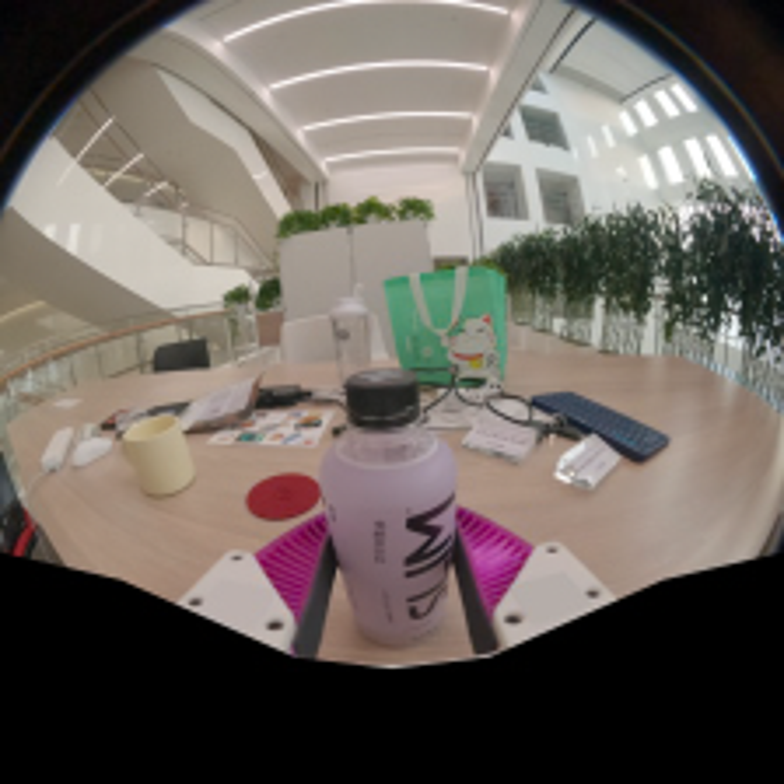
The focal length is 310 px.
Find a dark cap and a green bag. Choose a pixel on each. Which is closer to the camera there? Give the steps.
Dark cap: pixel (372, 397), depth ~ 9.6 cm
Green bag: pixel (456, 316), depth ~ 63.7 cm
Comparison: 9.6 < 63.7
Answer: dark cap
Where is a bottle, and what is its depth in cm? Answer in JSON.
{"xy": [386, 484], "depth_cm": 9.4}
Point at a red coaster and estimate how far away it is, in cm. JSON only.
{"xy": [281, 495], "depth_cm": 32.0}
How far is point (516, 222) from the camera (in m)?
5.712
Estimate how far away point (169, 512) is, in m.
0.265
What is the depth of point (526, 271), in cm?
380.2
